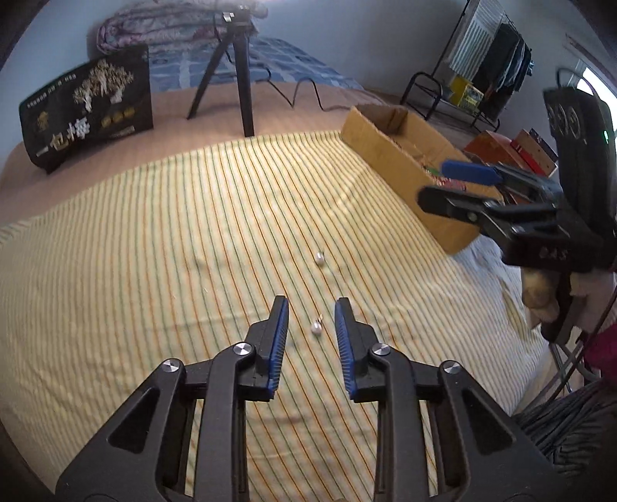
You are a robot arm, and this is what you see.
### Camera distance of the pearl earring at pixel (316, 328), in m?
0.179

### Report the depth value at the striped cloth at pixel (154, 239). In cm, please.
18.8

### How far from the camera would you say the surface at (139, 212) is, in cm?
19.7

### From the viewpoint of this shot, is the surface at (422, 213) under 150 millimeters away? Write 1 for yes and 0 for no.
0

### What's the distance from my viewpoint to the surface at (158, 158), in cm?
25.0

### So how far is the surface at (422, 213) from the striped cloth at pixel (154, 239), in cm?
30.7

